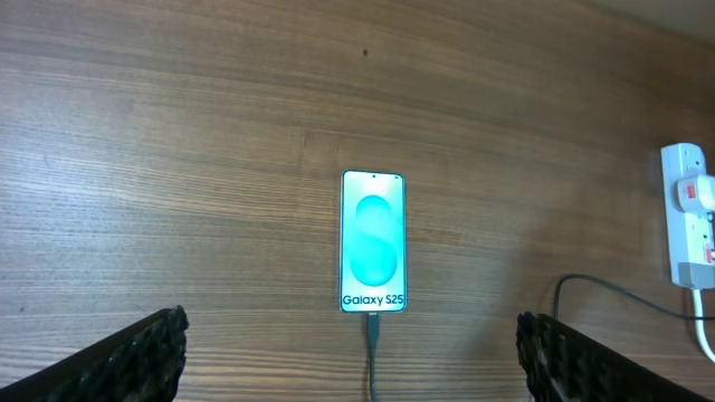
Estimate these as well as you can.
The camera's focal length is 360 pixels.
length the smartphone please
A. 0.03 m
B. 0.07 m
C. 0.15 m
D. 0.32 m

C.

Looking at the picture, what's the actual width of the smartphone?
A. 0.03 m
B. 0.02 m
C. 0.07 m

C.

